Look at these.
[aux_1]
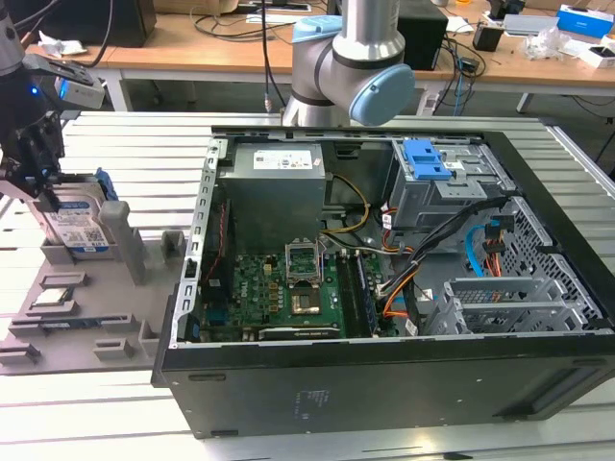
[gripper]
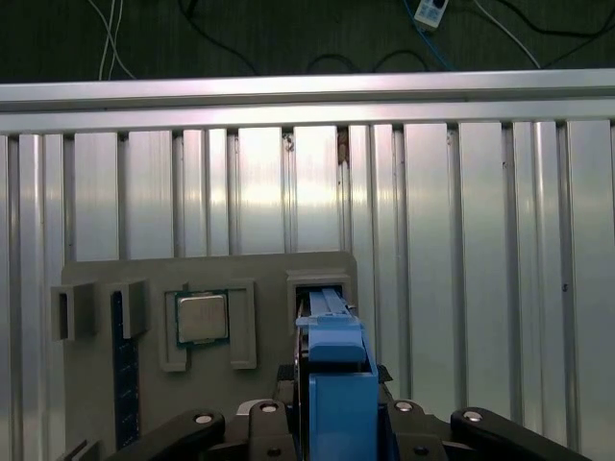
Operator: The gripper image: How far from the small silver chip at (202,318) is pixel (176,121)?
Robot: 14.3 centimeters
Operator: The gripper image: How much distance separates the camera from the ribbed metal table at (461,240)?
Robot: 27.7 centimeters
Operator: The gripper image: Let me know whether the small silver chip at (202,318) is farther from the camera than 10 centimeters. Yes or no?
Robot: yes
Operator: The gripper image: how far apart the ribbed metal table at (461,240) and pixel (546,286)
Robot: 7.0 centimeters
